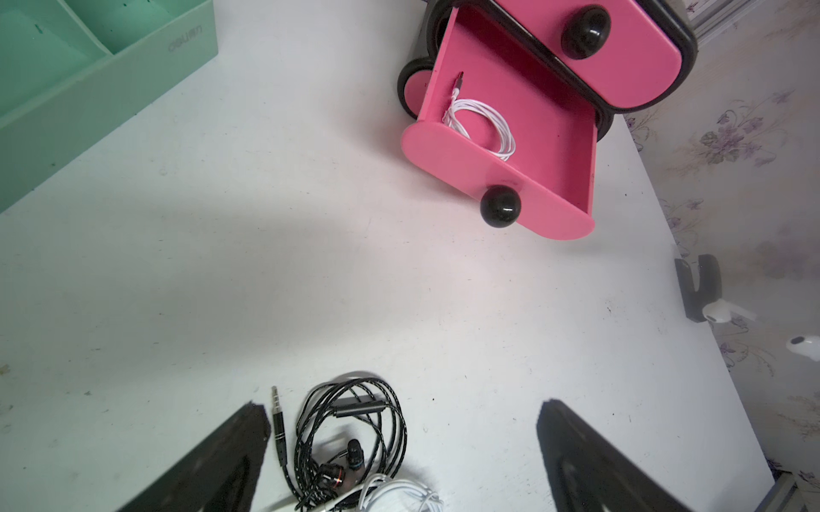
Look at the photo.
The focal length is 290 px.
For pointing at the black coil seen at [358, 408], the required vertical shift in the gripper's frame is down.
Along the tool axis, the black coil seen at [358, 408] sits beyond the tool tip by 7.3 centimetres.
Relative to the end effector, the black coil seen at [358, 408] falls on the left.
